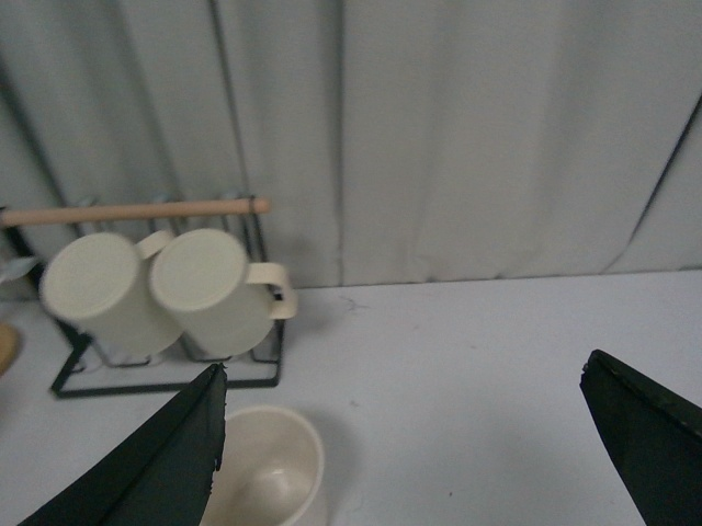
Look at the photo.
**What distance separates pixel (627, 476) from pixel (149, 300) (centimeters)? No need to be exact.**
Estimated: 34 centimeters.

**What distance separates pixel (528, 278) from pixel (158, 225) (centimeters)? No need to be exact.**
Estimated: 44 centimeters.

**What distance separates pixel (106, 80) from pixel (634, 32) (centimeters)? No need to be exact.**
Estimated: 44 centimeters.

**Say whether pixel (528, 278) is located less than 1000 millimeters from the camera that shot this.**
yes

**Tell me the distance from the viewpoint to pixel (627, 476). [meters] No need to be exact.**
Approximately 0.09 meters.

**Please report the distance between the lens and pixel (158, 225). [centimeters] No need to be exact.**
About 40 centimeters.

